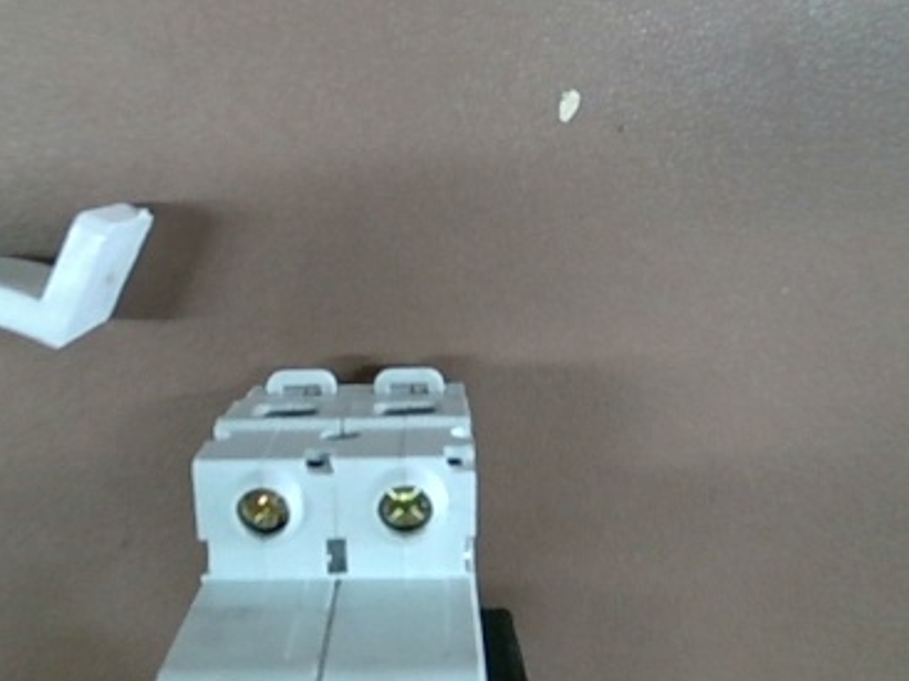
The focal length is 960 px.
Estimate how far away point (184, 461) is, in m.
0.168
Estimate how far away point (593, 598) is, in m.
0.169
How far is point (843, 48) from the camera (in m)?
0.148
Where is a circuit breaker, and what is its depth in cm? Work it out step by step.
Location: (328, 642)
Edge pixels: (179, 633), (484, 633)
Apparent span = 484 − 179 = 305 px
Real span ≈ 3.6 cm
Depth = focal length × real span ÷ apparent span = 960 × 3.6 ÷ 305 = 11.3 cm
